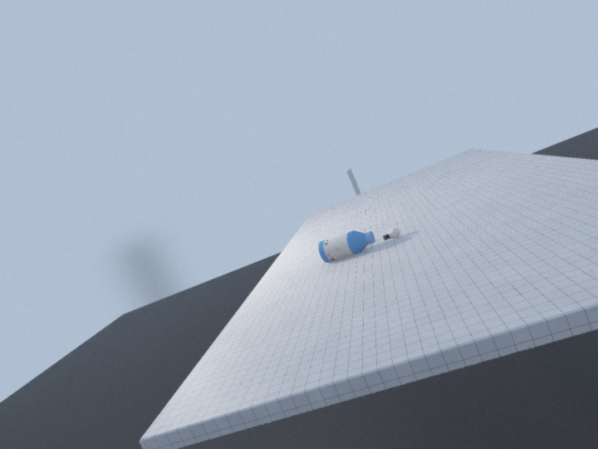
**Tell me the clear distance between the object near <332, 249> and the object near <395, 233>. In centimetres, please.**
2.0

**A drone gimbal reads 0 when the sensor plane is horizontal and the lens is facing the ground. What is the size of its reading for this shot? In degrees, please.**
83

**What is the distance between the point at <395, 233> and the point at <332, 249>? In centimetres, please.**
16.5

